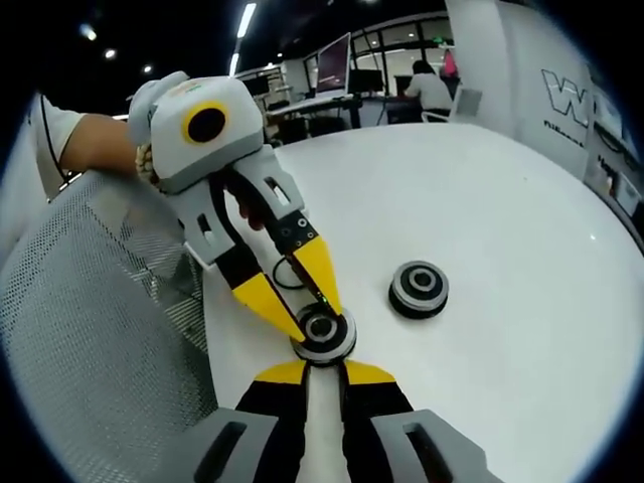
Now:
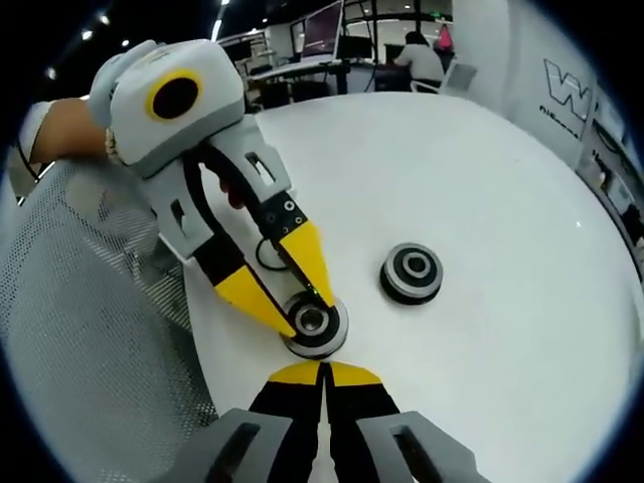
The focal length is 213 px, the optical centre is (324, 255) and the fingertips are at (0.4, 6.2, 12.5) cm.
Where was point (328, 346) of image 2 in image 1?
[336, 352]
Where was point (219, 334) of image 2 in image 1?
[233, 344]
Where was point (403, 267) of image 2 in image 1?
[409, 282]
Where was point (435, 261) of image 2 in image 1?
[440, 275]
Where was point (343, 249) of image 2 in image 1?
[354, 268]
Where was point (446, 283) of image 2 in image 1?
[452, 295]
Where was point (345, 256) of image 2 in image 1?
[356, 275]
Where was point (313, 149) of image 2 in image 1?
[327, 179]
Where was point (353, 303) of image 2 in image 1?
[362, 318]
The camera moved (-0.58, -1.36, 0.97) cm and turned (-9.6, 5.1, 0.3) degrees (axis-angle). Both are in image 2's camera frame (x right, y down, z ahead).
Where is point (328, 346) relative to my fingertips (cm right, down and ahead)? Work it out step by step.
Same point in image 1: (336, 352)
Lens distortion: small
Corrected for the turn = (336, 352) rotated by (9.6, -5.1, -0.3) degrees = (317, 312)
Disparity in y = 312 - 346 = -34 px
Pixels from centre = 312 - 255 = 57 px
Depth = (focal length · move down - pixels from centre · move ahead) / disparity = (213 · (-1.36) - 57 · 0.97) / (-34) = (-289.68 - 55.29) / (-34) = -344.97 / (-34) = 10.1 cm
Right of the camera ≈ 0.2 cm
Down from the camera ≈ 4.6 cm
Offset = (right, down, depth) - fingertips = (0.2, 4.6, 10.1) - (0.4, 6.2, 12.5) = (-0.2, -1.6, -2.4) cm
Between the fingers? maybe
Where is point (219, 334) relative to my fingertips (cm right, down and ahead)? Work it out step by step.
Same point in image 1: (233, 344)
Lens distortion: significant, but it mostly cancels in the depth
Corrected for the turn = (233, 344) rotated by (9.6, -5.1, -0.3) degrees = (216, 308)
Disparity in y = 308 - 334 = -26 px
Pixels from centre = 308 - 255 = 53 px
Depth = (focal length · move down - pixels from centre · move ahead) / disparity = (213 · (-1.36) - 53 · 0.97) / (-26) = (-289.68 - 51.41) / (-26) = -341.09 / (-26) = 13.1 cm
Right of the camera ≈ -7.5 cm
Down from the camera ≈ 5.6 cm
Offset = (right, down, depth) - fingertips = (-7.5, 5.6, 13.1) - (0.4, 6.2, 12.5) = (-7.9, -0.6, 0.6) cm
Between the fingers? no
